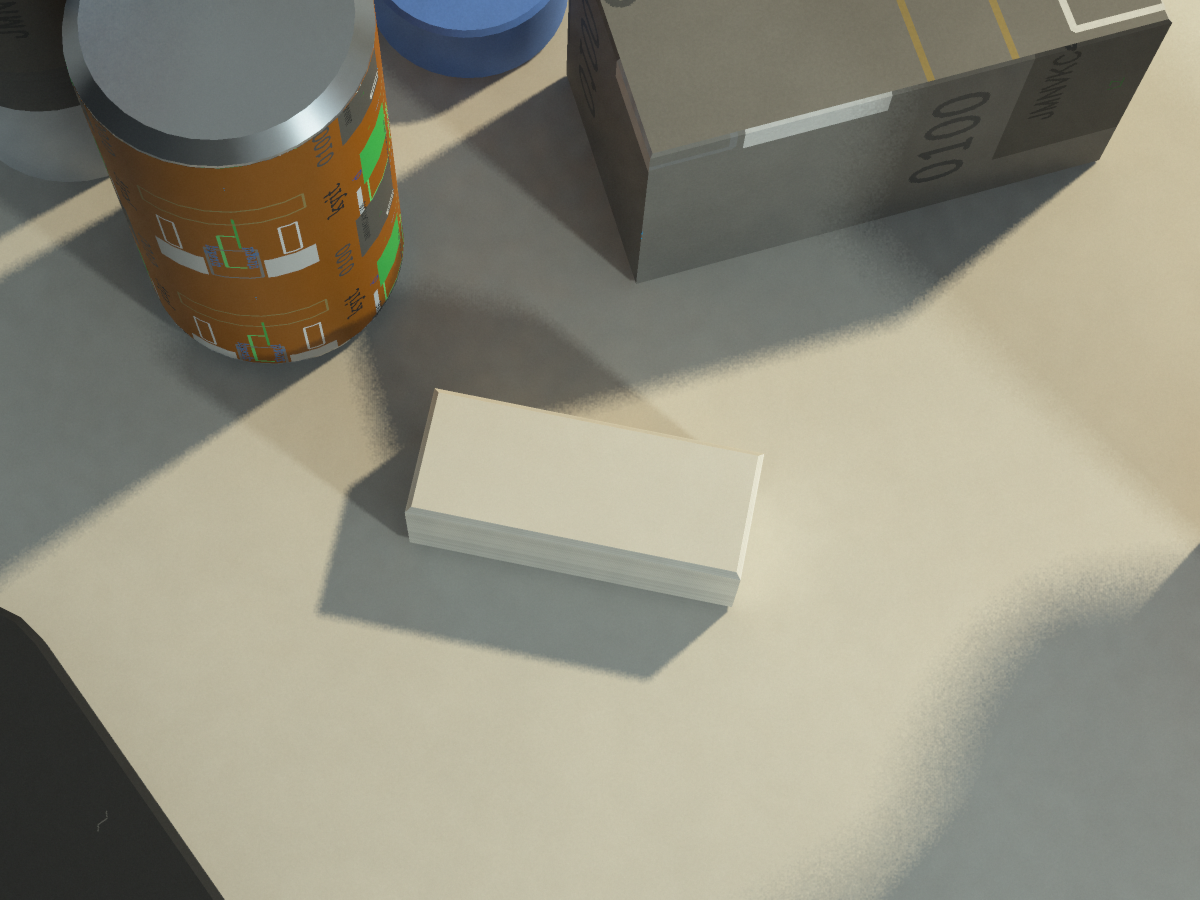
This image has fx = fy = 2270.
Give the depth of the block seen at column 583, row 497 relative to the camera. In cm, please. Reply in plain English.
Looks like 54.3 centimetres.
Measure how far the block seen at column 583, row 497 and the surface at column 1056, row 157 are from each other. In cm, please. Reply in plain English.
16.1 centimetres
Taking depth into account, what's the distance between the surface at column 655, row 644 and the can seen at column 247, row 162 (cm)? Reply in plain English.
About 16.5 centimetres.
Need depth of the surface at column 897, row 165 from the camera. In cm, please. Reply in plain English.
56.8 centimetres from the camera.
How far is the surface at column 655, row 644 from me, looking through this camera (cm)? Reply in plain English.
It's 56.0 centimetres away.
Depth estimate for the surface at column 37, row 656, please. In cm, please. Reply in plain English.
54.4 centimetres.
Find the distance between the surface at column 1056, row 157 and the camera. In cm, please. Reply in plain English.
About 59.5 centimetres from the camera.
